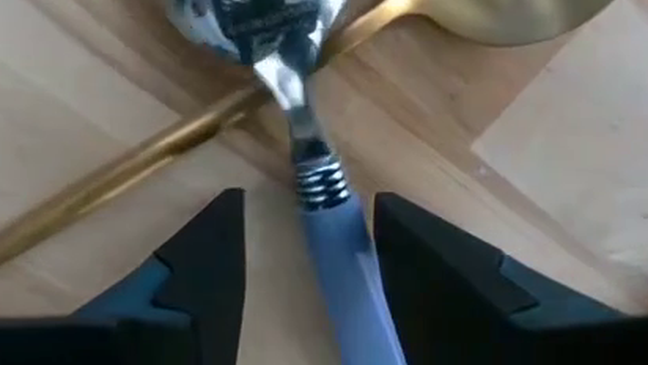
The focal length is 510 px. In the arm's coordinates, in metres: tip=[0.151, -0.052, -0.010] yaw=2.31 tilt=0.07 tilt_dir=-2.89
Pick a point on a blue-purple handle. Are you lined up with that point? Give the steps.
Blue-purple handle: pixel (331, 232)
Spot straight below the gripper: (324, 209)
Gap right in the picture ≈ 0.000 m
Gap up in the picture ≈ 0.000 m
Picture right, in the arm's axes = (cos(yaw), sin(yaw)) = (cos(2.31), sin(2.31)) = (-0.674, 0.739)
Picture up, in the arm's axes = (-sin(yaw), cos(yaw)) = (-0.739, -0.674)
Move = gap right · picture right + gap up · picture up = 0.000 · (-0.674, 0.739) + 0.000 · (-0.739, -0.674) = (0.000, 0.000) m
Goal = tip + move = (0.151, -0.052) + (0.000, 0.000) = (0.151, -0.052) m
Distance to move = √(0.000² + 0.000²) = 0.000 m
Lined up (within 0.02 m)? 0.000 < 0.02, so yes
